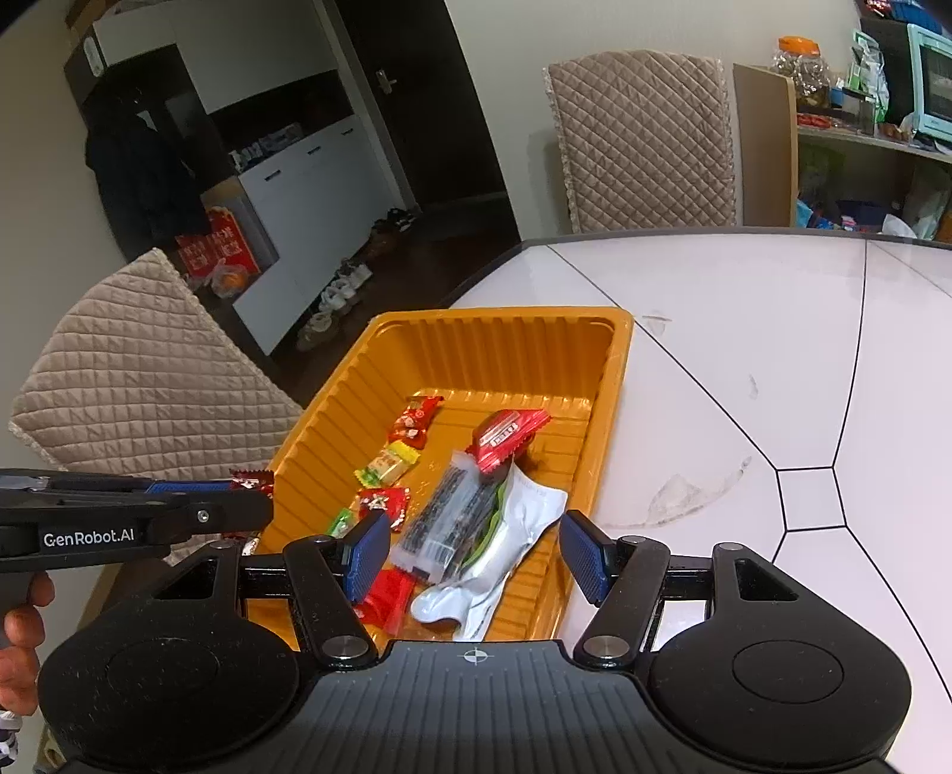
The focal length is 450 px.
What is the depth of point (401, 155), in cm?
269.6
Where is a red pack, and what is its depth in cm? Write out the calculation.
Location: (507, 431)
Opposite edges: (474, 457), (539, 409)
Apparent size = √((539 − 474)² + (457 − 409)²) = 81 px
Physical size ≈ 4.9 cm
Distance = focal length × physical size ÷ apparent size = 450 × 4.9 ÷ 81 = 27.2 cm
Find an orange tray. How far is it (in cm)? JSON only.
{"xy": [560, 361], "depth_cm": 31.8}
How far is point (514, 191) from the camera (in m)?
1.275
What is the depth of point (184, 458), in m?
0.687
